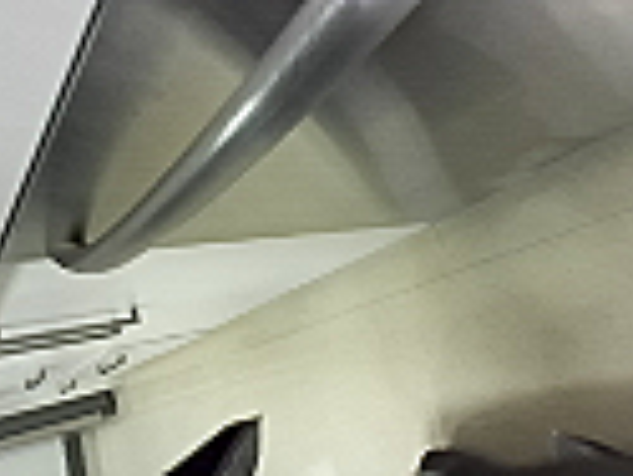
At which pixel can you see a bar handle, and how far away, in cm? (250, 119), 17.7 cm
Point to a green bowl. Not in view
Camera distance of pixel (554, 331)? Approximately 81.9 cm
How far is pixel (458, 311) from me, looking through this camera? Approximately 95.9 cm
